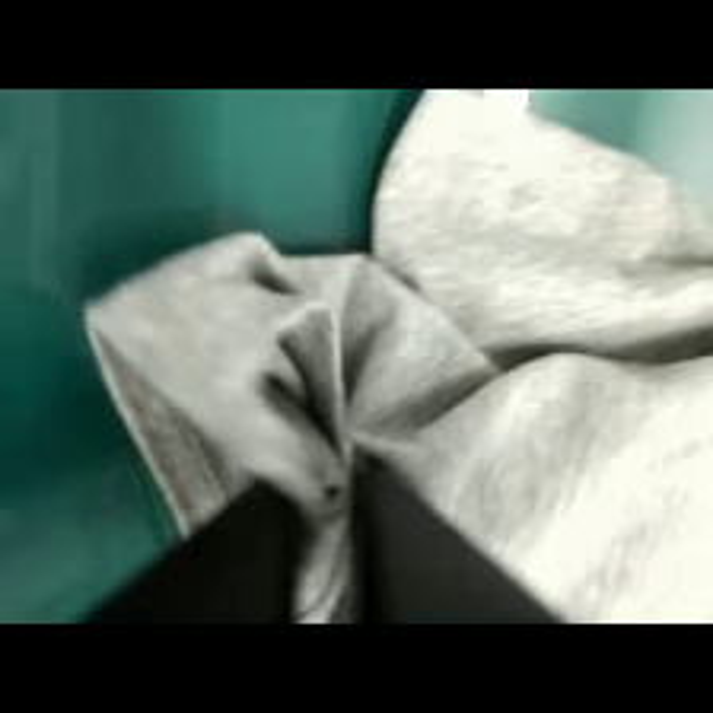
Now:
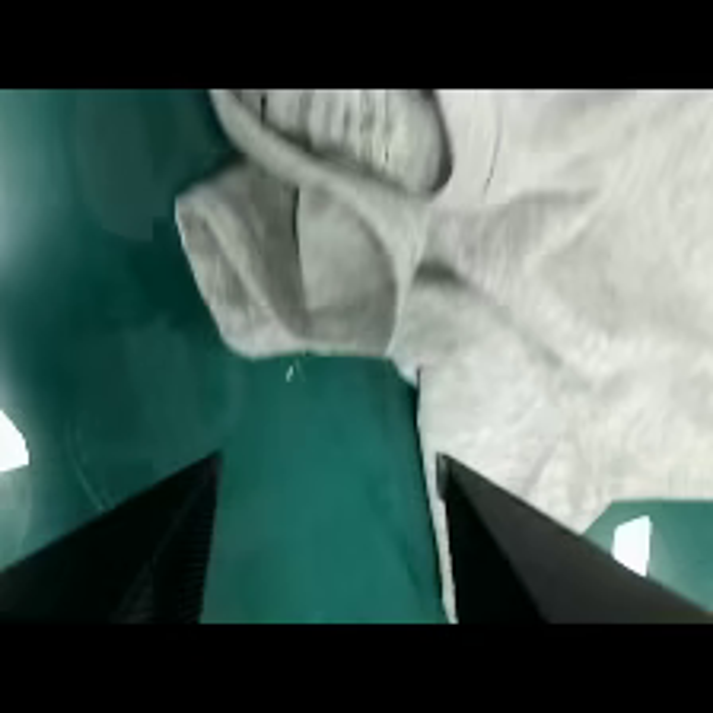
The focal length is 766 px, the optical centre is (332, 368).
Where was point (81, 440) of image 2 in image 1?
out of view
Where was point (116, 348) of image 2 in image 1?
out of view
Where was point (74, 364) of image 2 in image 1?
out of view
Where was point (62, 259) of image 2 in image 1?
out of view
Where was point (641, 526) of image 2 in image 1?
out of view
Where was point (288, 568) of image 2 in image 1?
out of view
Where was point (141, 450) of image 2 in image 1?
out of view
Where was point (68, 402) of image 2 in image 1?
out of view
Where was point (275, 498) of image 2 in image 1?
out of view
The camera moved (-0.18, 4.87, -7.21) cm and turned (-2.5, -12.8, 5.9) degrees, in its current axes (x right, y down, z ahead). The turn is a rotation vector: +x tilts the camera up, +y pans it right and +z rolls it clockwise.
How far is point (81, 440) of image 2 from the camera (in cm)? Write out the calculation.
In image 1: out of view, so can't triangulate
Depth by eye ≈ 21.9 cm
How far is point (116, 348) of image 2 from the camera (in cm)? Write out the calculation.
In image 1: out of view, so can't triangulate
Depth by eye ≈ 21.6 cm
